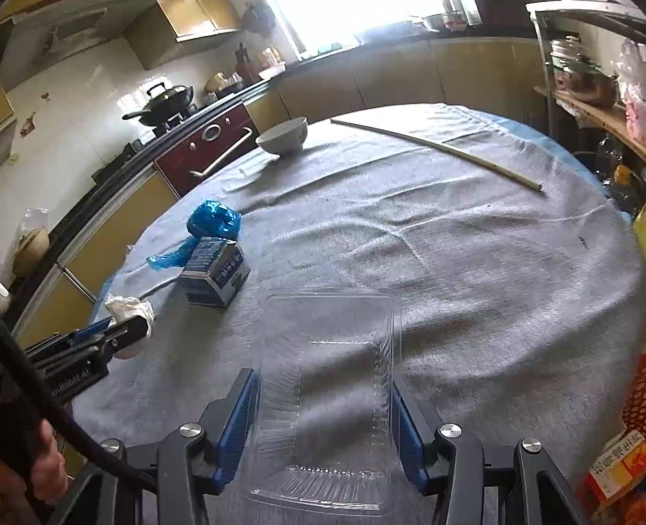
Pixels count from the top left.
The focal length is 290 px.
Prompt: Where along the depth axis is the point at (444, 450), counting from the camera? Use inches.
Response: 2.6 in

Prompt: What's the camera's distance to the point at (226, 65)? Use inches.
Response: 69.9 in

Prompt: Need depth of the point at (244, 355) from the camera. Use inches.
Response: 8.9 in

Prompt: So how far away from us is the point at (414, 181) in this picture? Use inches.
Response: 12.8 in

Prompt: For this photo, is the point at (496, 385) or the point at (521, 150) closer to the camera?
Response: the point at (496, 385)

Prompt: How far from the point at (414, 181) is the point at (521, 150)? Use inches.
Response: 6.4 in

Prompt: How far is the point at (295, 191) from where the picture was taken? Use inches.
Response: 16.6 in

